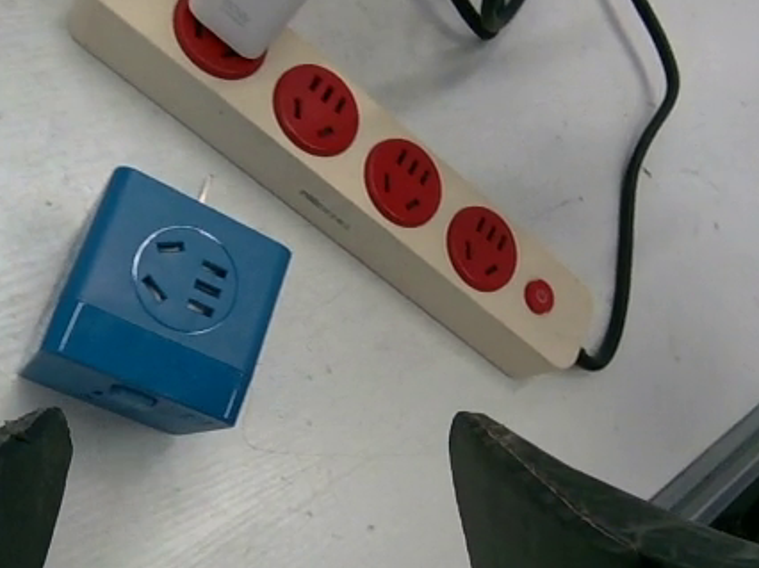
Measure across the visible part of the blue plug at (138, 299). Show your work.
Real size ~ 5.8 cm
Edge pixels: (69, 269), (258, 353)
Size in pixels = sqrt((258 - 69)**2 + (353 - 269)**2) = 207 px
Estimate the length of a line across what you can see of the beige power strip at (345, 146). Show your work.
Real size ~ 5.2 cm
Edge pixels: (294, 208), (379, 107)
Size in pixels = sqrt((379 - 294)**2 + (208 - 107)**2) = 132 px
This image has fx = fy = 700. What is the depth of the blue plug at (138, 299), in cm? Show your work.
Distance = focal length * real size / size in pixels = 700 * 5.8 / 207 = 19.6 cm
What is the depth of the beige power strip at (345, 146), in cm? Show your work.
Distance = focal length * real size / size in pixels = 700 * 5.2 / 132 = 27.6 cm
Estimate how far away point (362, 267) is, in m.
0.30
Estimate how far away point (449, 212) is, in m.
0.29
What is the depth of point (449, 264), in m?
0.28
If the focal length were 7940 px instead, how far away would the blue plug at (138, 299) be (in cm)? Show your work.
Distance = focal length * real size / size in pixels = 7940 * 5.8 / 207 = 222.5 cm
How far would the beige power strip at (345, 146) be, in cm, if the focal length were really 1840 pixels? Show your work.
Distance = focal length * real size / size in pixels = 1840 * 5.2 / 132 = 72.5 cm
